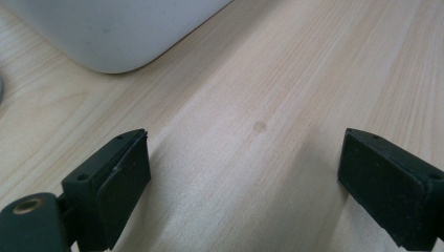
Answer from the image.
camera to the wooden worktop at (273, 94) distance pls
[centimetres] Return JSON.
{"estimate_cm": 12.3}
Now find how far the wooden worktop at (273, 94) is from pixel (396, 129). [centimetres] Return JSON.
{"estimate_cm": 6.4}
How far is pixel (384, 18) from me, looking through this camera, in centimetres? Return JSON.
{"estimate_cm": 15.4}
Is the separation between pixel (396, 129) and the camera under 9 centimeters? Return JSON.
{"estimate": false}
Pixel (316, 144) is less than 5 centimeters from camera, true? Return JSON.
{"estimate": false}
What is the distance between the camera and pixel (233, 191), in centimetres? Return JSON.
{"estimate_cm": 9.8}
